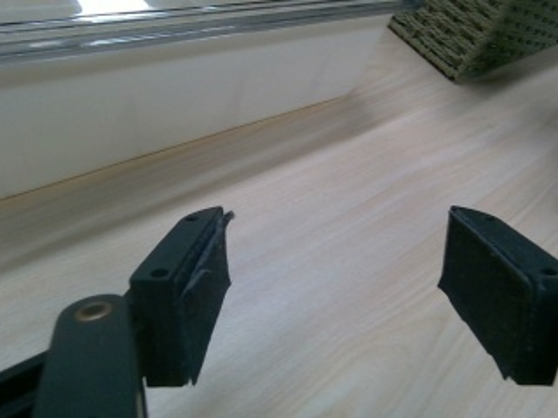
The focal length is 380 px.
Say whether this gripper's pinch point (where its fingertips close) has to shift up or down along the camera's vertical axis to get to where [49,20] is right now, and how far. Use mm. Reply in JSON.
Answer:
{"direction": "up", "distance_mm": 69}

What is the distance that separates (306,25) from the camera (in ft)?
0.599

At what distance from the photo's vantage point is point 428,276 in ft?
0.658

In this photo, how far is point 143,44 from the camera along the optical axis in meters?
0.144

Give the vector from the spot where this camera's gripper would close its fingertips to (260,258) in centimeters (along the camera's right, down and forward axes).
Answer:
(-2.5, 1.7, 7.4)

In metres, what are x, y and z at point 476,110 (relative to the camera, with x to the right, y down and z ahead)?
(0.164, -0.081, 0.303)

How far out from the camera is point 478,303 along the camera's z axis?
82mm

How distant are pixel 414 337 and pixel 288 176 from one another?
108mm

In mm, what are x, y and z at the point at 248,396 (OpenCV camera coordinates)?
(-12, 75, 151)

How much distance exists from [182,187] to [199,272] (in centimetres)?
12.5

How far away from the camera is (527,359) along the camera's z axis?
0.068 metres

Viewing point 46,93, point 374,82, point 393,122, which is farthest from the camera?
point 374,82

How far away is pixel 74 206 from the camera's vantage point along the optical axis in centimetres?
18.2

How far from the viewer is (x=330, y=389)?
15.8 cm

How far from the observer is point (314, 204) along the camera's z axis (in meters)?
0.212

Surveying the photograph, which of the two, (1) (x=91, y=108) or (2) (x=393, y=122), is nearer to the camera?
(1) (x=91, y=108)

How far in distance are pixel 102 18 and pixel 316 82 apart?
0.440 ft

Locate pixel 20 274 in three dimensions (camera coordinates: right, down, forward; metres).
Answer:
(-0.106, 0.027, 0.160)

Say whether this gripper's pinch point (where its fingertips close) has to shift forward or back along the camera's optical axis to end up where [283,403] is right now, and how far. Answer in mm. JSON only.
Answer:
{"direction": "forward", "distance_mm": 39}

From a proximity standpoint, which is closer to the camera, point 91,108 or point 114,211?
point 91,108

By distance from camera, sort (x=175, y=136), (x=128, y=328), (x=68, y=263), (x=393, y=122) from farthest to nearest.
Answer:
1. (x=393, y=122)
2. (x=175, y=136)
3. (x=68, y=263)
4. (x=128, y=328)

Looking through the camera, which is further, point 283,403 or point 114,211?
point 114,211

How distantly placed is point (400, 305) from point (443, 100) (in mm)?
193

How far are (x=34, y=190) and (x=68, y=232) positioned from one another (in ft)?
0.092

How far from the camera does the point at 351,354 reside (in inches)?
6.64

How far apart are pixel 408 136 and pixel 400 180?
45mm

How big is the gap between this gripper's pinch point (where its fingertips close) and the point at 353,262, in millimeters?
89
